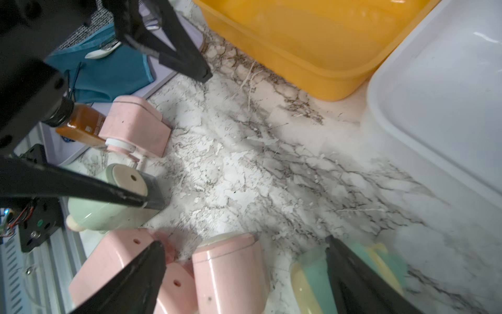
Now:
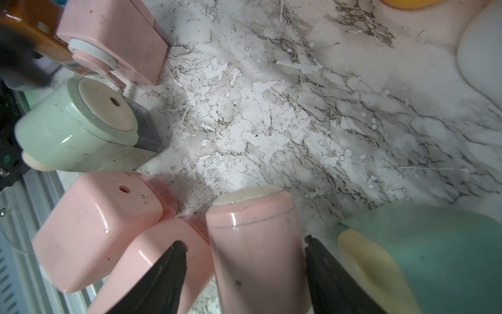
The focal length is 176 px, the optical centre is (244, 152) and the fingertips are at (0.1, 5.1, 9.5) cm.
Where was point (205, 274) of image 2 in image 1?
[192, 305]
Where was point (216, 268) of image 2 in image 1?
[197, 293]
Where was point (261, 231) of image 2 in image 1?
[223, 262]
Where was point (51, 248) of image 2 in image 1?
[83, 290]
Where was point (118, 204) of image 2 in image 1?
[132, 253]
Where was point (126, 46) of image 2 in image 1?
[143, 138]
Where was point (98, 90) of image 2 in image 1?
[123, 172]
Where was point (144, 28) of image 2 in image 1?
[155, 123]
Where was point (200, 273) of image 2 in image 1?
[189, 304]
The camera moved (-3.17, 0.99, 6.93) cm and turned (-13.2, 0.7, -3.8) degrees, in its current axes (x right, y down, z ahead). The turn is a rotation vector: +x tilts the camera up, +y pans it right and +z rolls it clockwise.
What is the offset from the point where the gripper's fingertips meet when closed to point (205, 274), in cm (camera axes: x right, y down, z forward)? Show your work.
Match in image 1: (192, 305)
Lens distortion: small, but non-square pixels can throw off triangulation
Estimated depth ≈ 12.6 cm
Right of the camera ≈ -2.8 cm
Down from the camera ≈ 8.2 cm
Offset = (right, down, depth) − fingertips = (-2.8, 8.2, 12.6) − (0.1, 5.1, 9.5) = (-2.9, 3.1, 3.1) cm
Is that point where the fingertips would close? no
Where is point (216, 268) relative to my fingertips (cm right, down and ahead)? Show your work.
Match in image 1: (197, 293)
Lens distortion: small, but non-square pixels can throw off triangulation
Estimated depth ≈ 8.9 cm
Right of the camera ≈ -1.4 cm
Down from the camera ≈ 5.5 cm
Offset = (right, down, depth) − fingertips = (-1.4, 5.5, 8.9) − (0.1, 5.1, 9.5) = (-1.5, 0.4, -0.6) cm
Is that point where the fingertips would close? yes
